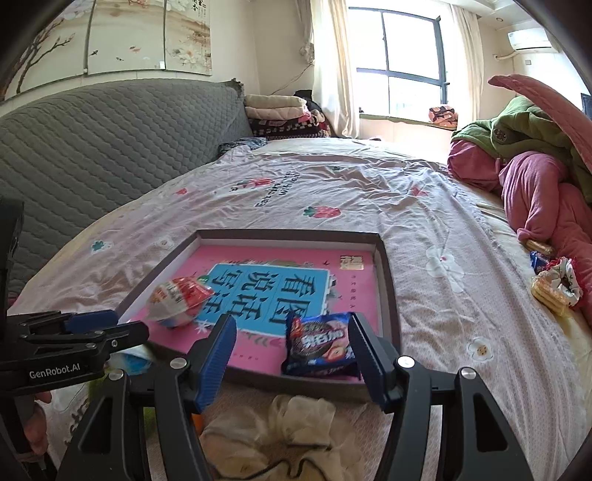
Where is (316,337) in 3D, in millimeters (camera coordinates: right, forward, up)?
(18, 173, -63)

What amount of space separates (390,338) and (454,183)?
2.252ft

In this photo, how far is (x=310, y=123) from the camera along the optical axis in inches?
64.44

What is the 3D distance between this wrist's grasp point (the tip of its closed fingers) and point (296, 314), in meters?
0.104

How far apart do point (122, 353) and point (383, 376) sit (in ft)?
0.651

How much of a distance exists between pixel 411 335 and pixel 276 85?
2.883 metres

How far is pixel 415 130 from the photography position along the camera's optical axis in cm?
213.5

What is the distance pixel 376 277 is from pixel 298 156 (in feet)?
2.455

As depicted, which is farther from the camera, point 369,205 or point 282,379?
point 369,205

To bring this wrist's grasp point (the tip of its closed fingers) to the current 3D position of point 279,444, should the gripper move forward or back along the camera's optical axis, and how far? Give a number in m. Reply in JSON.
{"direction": "back", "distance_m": 0.029}

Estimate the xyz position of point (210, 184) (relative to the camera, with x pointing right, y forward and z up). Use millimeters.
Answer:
(-257, 639, 228)

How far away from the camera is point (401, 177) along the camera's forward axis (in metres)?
0.603

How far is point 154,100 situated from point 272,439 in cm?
123.6

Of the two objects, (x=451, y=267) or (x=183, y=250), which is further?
(x=183, y=250)

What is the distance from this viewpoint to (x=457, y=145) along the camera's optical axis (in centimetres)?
64.9

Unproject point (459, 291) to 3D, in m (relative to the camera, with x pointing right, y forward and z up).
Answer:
(0.214, 0.234, -0.042)

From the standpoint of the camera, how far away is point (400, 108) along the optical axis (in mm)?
2483

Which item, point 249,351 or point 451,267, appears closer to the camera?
point 249,351

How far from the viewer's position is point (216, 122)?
3.928 feet

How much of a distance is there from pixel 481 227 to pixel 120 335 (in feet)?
1.853

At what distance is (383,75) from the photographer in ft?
7.424

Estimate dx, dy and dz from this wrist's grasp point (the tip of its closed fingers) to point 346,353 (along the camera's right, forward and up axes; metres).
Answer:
(0.038, 0.027, -0.034)

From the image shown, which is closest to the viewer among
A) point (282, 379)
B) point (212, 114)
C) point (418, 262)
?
point (282, 379)

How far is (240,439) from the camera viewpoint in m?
0.099

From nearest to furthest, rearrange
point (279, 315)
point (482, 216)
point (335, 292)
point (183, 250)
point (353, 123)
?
1. point (279, 315)
2. point (335, 292)
3. point (183, 250)
4. point (482, 216)
5. point (353, 123)

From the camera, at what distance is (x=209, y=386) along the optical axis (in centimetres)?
7.1

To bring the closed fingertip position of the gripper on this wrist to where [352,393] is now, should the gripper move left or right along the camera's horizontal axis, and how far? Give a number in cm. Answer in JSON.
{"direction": "right", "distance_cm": 4.1}
